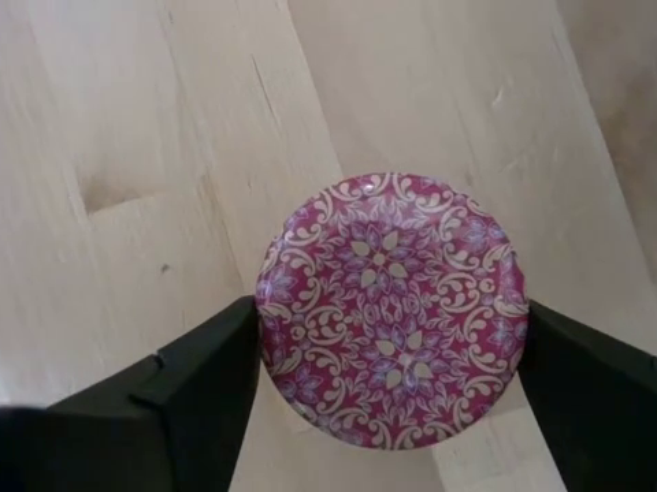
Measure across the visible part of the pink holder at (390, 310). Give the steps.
True size ~ 6.2 cm
Edges: (374, 173), (411, 448)
Size in the image = sqrt((411 - 374)**2 + (448 - 173)**2) = 277 px
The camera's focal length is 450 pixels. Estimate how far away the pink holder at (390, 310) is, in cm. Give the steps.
Depth = focal length * true size / size in the image = 450 * 6.2 / 277 = 10.1 cm
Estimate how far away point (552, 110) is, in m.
0.161
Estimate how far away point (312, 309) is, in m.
0.098
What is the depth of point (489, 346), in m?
0.096
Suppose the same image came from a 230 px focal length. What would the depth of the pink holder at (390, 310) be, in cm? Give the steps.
Depth = focal length * true size / size in the image = 230 * 6.2 / 277 = 5.1 cm
